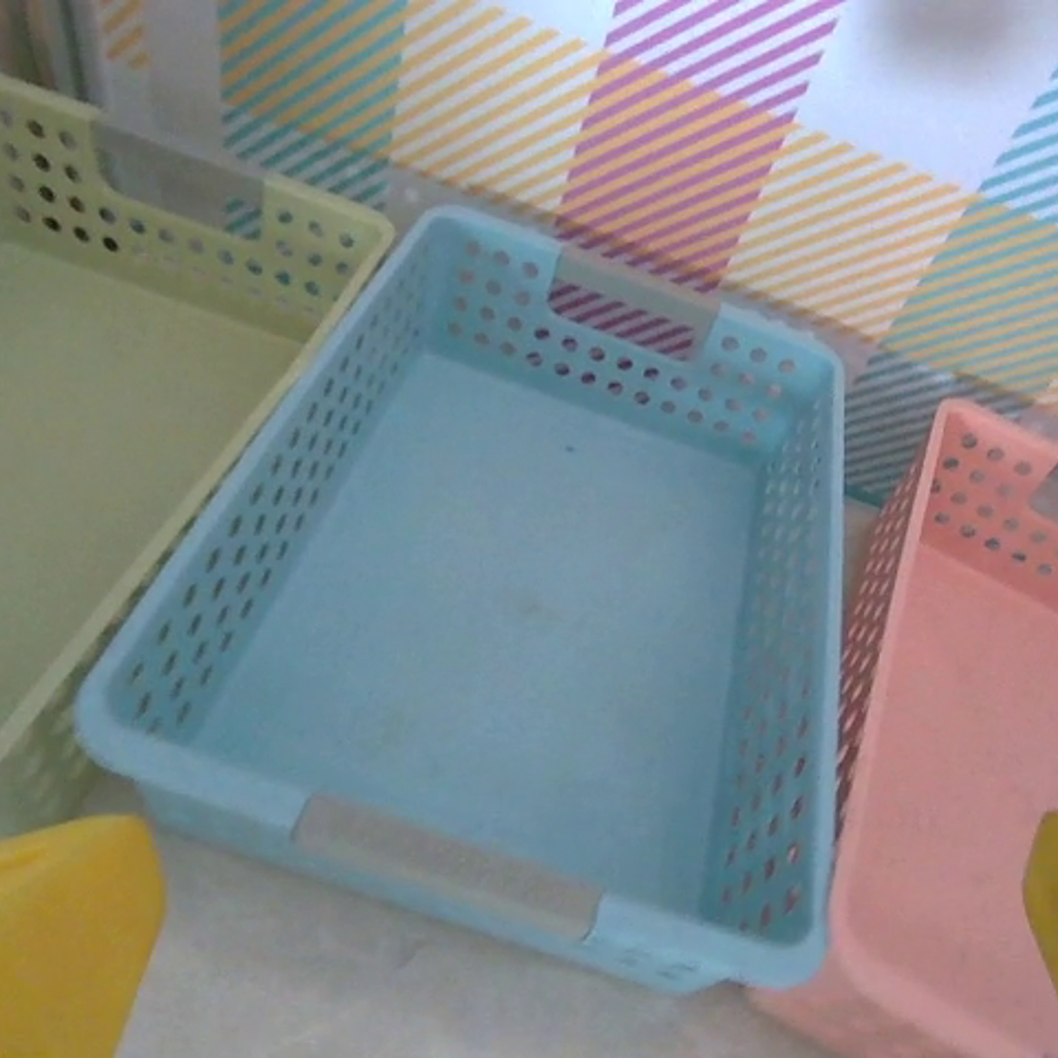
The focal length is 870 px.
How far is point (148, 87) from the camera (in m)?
0.426
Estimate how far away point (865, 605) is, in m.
0.390
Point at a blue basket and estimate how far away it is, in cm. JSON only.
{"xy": [490, 640], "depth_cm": 35.7}
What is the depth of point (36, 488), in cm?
34.9
